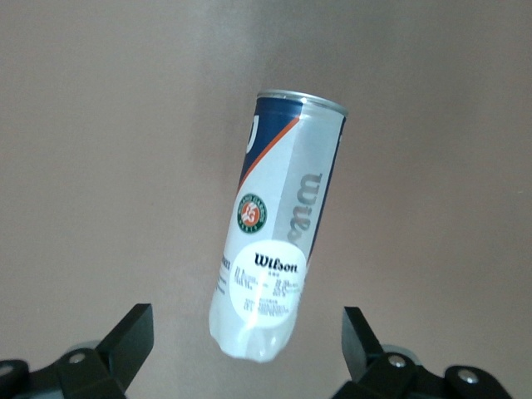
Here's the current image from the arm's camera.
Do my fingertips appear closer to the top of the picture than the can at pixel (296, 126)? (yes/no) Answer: No
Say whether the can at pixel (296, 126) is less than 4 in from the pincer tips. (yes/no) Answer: No
